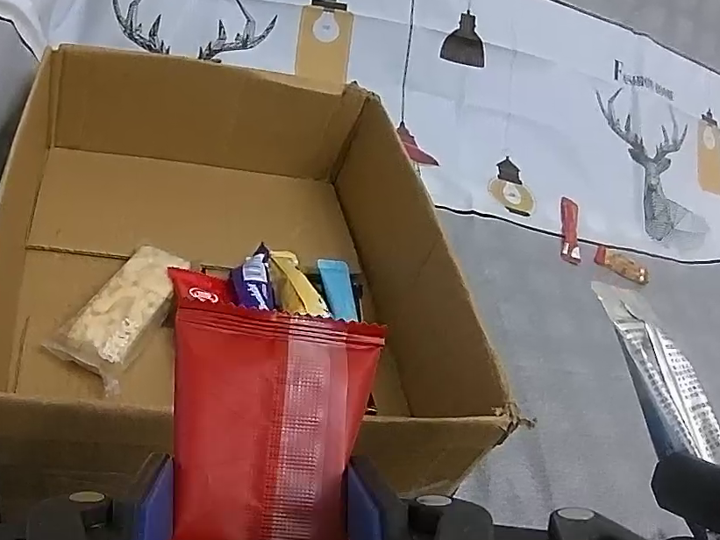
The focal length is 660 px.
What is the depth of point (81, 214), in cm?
49.8
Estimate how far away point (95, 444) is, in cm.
29.0
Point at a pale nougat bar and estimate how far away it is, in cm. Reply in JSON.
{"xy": [118, 318], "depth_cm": 40.5}
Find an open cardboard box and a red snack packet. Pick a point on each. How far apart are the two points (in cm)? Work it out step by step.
Open cardboard box: pixel (68, 215), depth ≈ 49.4 cm
Red snack packet: pixel (272, 427), depth ≈ 14.8 cm
Offset across the image ≈ 18.6 cm
Depth offset = 49.4 − 14.8 = 34.6 cm
Total distance = √(offset across the image² + depth offset²) = √(18.6² + 34.6²) = 39.3 cm
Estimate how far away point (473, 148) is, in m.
0.72
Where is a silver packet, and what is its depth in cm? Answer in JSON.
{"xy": [667, 383], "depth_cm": 19.5}
